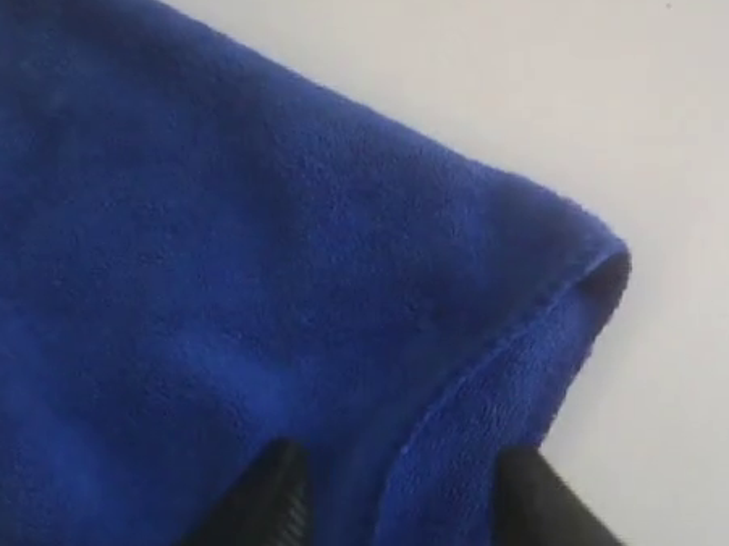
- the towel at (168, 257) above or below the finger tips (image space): above
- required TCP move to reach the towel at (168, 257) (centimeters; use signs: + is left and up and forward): 5, 1, 8
